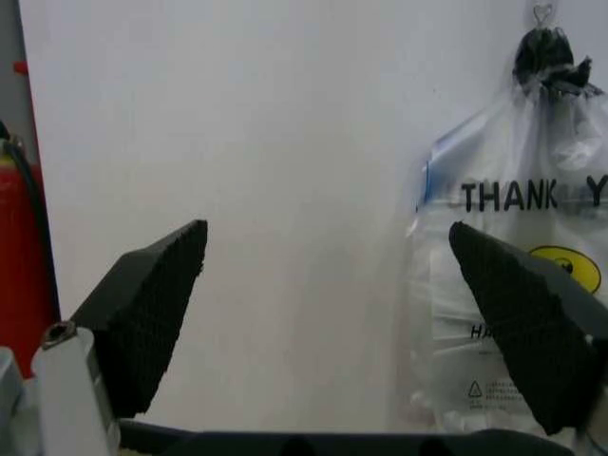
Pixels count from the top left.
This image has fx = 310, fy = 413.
Locate the garbage bag with one point.
Answer: <515, 223>
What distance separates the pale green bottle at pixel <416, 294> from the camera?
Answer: Not in this picture
